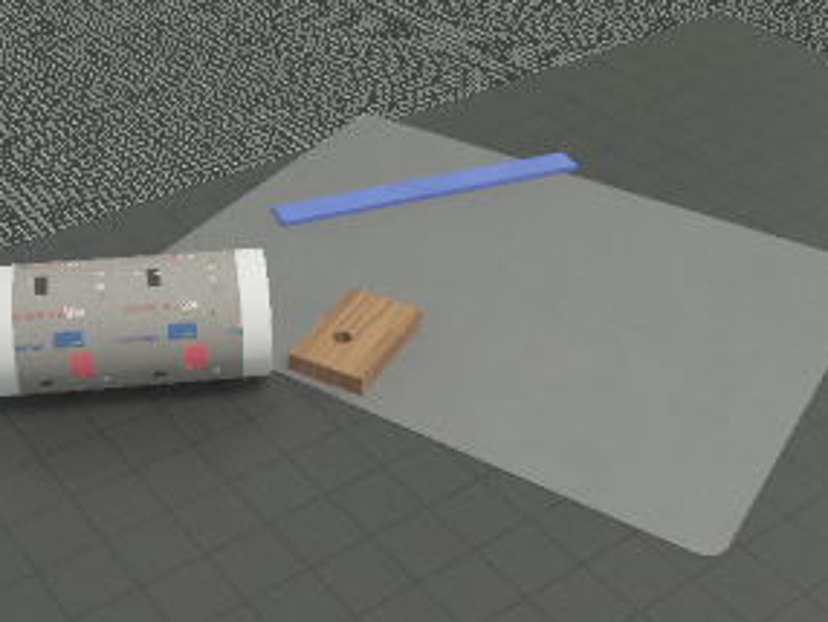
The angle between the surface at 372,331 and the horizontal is 0°.
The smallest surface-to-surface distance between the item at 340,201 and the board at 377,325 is 9.5 centimeters.
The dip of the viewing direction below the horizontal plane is 35°.
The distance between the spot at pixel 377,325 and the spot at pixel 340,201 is 15.3 centimeters.
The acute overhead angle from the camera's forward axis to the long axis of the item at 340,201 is 63°.
